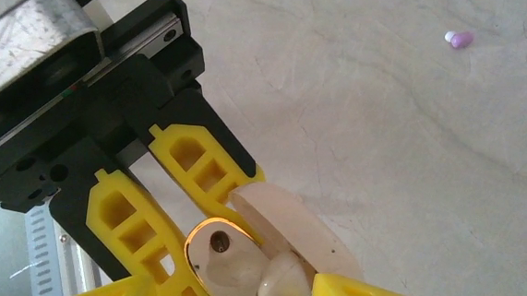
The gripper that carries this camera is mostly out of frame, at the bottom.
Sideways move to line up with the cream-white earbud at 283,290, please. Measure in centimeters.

The side offset from the fingertips to the cream-white earbud at 283,290 works out to 1.4 centimeters right.

